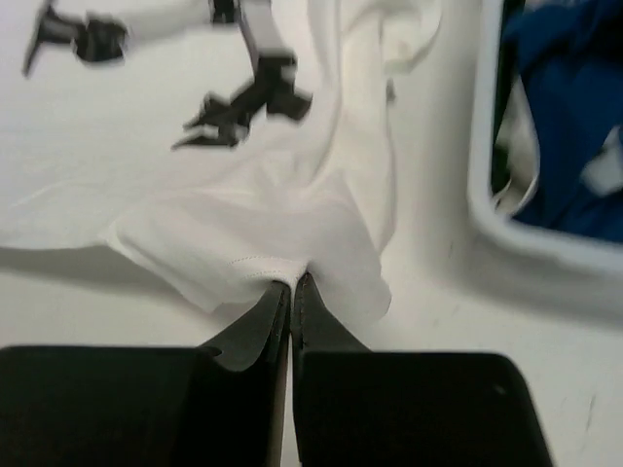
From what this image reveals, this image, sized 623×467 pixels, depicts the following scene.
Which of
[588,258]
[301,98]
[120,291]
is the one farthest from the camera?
[301,98]

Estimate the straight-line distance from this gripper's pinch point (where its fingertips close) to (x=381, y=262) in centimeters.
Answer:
20.1

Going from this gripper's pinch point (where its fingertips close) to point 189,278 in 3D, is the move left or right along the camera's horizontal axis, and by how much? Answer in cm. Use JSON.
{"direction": "left", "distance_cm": 6.2}

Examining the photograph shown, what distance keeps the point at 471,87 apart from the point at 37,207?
1.427 feet

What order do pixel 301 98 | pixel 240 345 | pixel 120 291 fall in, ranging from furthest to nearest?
pixel 301 98, pixel 120 291, pixel 240 345

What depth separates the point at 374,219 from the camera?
342 mm

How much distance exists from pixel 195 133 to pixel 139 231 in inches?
6.82

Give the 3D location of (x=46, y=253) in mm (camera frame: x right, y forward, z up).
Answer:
(-236, 335, -13)

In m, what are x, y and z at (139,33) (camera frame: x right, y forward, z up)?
(-0.181, 0.396, 0.216)

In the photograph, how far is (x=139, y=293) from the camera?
329 mm

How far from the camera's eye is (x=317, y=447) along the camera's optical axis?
0.099ft

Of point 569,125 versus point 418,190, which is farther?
point 418,190

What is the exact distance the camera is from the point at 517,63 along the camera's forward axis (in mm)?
268

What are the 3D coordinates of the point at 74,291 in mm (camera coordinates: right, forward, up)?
(-207, 329, -45)

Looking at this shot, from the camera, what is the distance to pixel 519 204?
269 mm

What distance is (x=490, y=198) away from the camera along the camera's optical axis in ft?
0.811

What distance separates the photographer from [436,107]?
379mm

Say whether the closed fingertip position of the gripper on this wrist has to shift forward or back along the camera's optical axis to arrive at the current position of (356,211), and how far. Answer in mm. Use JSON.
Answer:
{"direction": "forward", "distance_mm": 177}

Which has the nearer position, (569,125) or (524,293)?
(569,125)

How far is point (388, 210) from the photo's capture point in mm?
347

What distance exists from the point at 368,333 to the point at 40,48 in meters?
0.435

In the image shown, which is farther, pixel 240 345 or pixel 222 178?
pixel 222 178

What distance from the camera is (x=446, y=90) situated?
1.259ft

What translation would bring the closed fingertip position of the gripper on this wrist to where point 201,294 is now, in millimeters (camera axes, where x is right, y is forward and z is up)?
(-57, 67, -15)

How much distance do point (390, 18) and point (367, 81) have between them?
86 millimetres

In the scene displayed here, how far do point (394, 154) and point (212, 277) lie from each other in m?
0.233

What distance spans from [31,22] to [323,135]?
33.5cm
